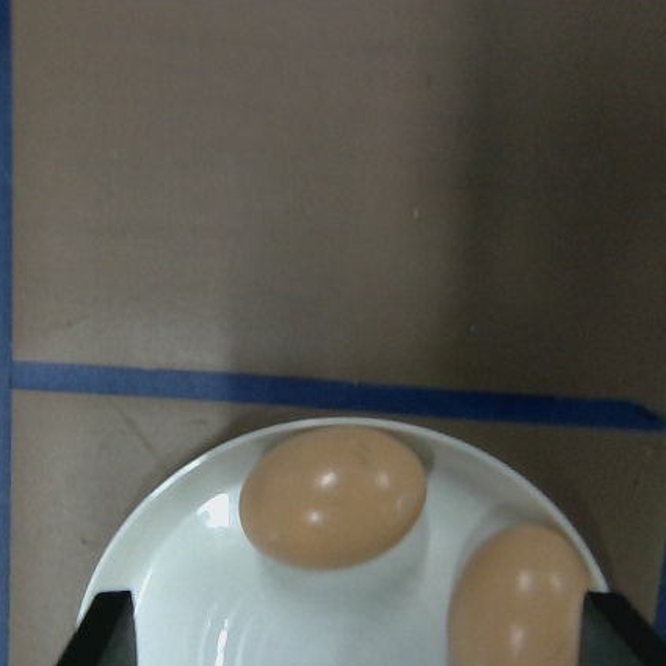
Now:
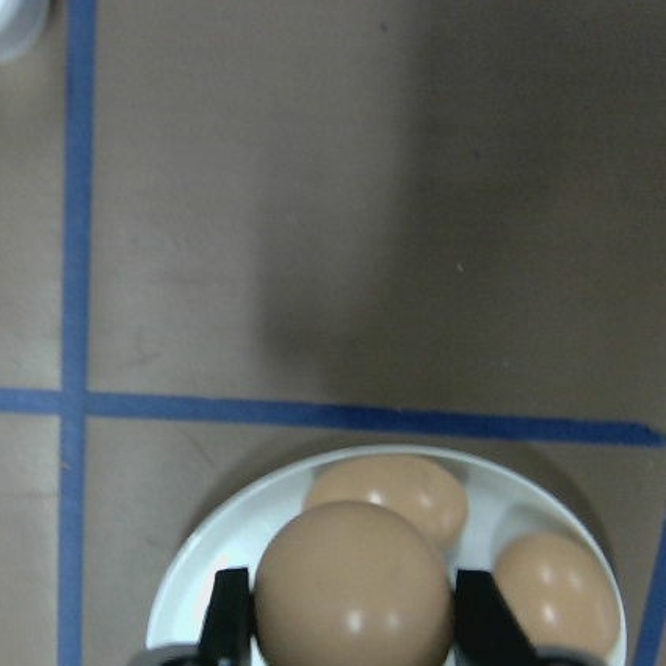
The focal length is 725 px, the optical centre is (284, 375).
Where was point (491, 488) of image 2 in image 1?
[460, 472]
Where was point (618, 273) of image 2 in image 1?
[600, 230]
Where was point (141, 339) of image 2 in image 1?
[73, 302]
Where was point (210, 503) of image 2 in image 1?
[147, 491]
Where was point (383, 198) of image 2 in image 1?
[336, 146]
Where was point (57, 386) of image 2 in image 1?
out of view
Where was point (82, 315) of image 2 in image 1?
[9, 276]
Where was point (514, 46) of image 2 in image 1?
out of view
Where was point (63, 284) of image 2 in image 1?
out of view
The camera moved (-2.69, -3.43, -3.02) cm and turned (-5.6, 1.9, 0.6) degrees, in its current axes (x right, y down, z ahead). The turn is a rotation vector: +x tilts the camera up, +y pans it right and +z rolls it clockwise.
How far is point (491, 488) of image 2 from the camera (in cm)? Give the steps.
Same point in image 1: (460, 472)
Lens distortion: small
Corrected for the turn = (460, 472) rotated by (5.6, -1.9, -0.6) degrees = (434, 398)
Parallax in y = 398 - 488 = -90 px
Pixels from centre = 398 - 375 = 23 px
Depth = (focal length * move down - pixels from centre * move ahead) / parallax = (725 * (-3.43) - 23 * (-3.02)) / (-90) = (-2486.75 - (-69.46)) / (-90) = -2417.29 / (-90) = 26.9 cm
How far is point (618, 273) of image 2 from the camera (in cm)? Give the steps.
Same point in image 1: (600, 230)
Lens distortion: small
Corrected for the turn = (600, 230) rotated by (5.6, -1.9, -0.6) degrees = (577, 154)
Parallax in y = 154 - 273 = -119 px
Pixels from centre = 154 - 375 = -221 px
Depth = (focal length * move down - pixels from centre * move ahead) / parallax = (725 * (-3.43) - (-221) * (-3.02)) / (-119) = (-2486.75 - 667.42) / (-119) = -3154.17 / (-119) = 26.5 cm
